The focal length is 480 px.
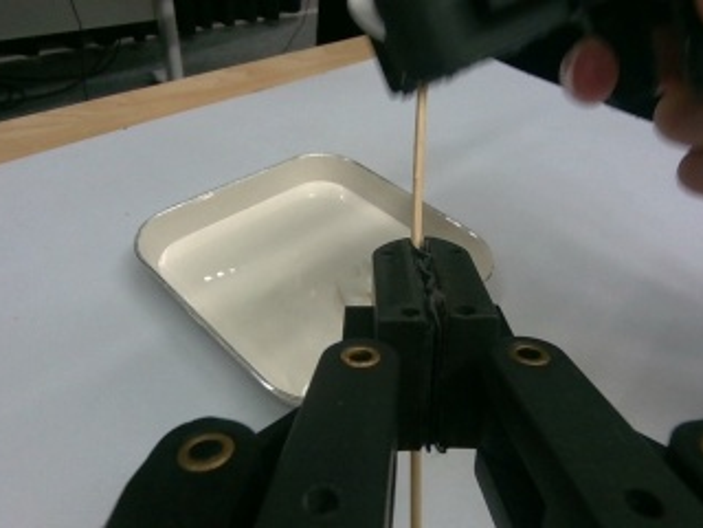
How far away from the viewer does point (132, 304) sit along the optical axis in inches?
9.48

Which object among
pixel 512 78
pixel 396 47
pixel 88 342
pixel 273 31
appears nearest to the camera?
pixel 396 47

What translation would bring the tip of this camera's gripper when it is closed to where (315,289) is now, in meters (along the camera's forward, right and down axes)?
(0.143, -0.033, 0.006)

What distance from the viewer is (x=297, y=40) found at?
7.586 feet

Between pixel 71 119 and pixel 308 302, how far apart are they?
296mm

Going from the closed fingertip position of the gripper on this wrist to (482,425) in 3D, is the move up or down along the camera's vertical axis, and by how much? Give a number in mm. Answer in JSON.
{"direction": "down", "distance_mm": 19}

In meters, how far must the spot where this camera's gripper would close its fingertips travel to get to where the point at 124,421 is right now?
0.15

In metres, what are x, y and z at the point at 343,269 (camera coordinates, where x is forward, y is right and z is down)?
(0.269, -0.004, 0.003)

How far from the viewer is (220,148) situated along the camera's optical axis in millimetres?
353

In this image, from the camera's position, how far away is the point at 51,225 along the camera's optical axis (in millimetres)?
277

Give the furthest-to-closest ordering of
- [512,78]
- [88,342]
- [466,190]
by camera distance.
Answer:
1. [512,78]
2. [466,190]
3. [88,342]

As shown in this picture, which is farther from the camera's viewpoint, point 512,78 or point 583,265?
point 512,78

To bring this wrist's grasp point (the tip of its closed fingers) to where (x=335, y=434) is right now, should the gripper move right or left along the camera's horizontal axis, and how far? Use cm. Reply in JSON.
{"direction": "left", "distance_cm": 1.6}

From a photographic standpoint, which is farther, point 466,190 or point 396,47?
point 466,190

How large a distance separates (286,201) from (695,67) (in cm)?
23.6

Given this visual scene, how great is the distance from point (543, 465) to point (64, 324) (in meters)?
0.23

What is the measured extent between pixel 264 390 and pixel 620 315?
200 mm

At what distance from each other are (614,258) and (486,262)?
101mm

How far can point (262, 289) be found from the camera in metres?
0.25

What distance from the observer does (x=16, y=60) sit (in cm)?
180.9

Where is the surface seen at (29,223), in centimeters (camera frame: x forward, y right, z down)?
(27.7, -18.2, -2.3)

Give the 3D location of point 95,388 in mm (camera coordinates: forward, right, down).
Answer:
(206, -108, 53)

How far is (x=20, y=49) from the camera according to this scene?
1774 millimetres

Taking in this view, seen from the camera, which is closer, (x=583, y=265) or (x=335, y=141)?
(x=583, y=265)

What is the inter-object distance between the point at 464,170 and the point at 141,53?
205.1 cm

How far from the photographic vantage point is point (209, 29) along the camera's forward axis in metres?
2.24

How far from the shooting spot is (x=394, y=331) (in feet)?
0.26
